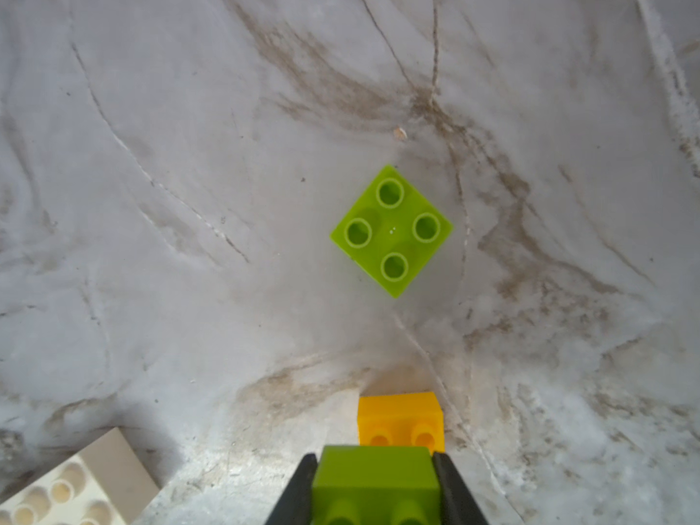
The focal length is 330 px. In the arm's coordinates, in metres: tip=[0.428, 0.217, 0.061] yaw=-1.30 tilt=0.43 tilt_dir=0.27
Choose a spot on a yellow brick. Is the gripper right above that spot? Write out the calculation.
Yellow brick: at (398, 419)
Going straight down, the gripper lands at: (378, 471)
Offset right in the picture ≈ 0.008 m
Offset up in the picture ≈ 0.005 m
Picture right, in the arm's axes = (cos(yaw), sin(yaw)) = (cos(-1.30), sin(-1.30)) = (0.267, -0.964)
Picture up, in the arm's axes = (-sin(yaw), cos(yaw)) = (0.964, 0.267)
Move = offset right * picture right + offset up * picture up = 0.008 * (0.267, -0.964) + 0.005 * (0.964, 0.267) = (0.007, -0.006) m
New position = tip + move = (0.428, 0.217) + (0.007, -0.006) = (0.435, 0.211) m
Length of the move = sqrt(0.007^2 + (-0.006)^2) = 0.009 m
Lined up (within 0.02 m)? 0.009 < 0.02, so yes
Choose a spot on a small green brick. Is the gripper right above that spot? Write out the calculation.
Small green brick: at (391, 231)
Going straight down, the gripper lands at: (378, 471)
Offset right in the picture ≈ 0.004 m
Offset up in the picture ≈ 0.066 m
Picture right, in the arm's axes = (cos(yaw), sin(yaw)) = (cos(-1.30), sin(-1.30)) = (0.267, -0.964)
Picture up, in the arm's axes = (-sin(yaw), cos(yaw)) = (0.964, 0.267)
Move = offset right * picture right + offset up * picture up = 0.004 * (0.267, -0.964) + 0.066 * (0.964, 0.267) = (0.065, 0.014) m
New position = tip + move = (0.428, 0.217) + (0.065, 0.014) = (0.493, 0.231) m
Length of the move = sqrt(0.065^2 + 0.014^2) = 0.066 m
Lined up (within 0.02 m)? 0.066 >= 0.02, so no
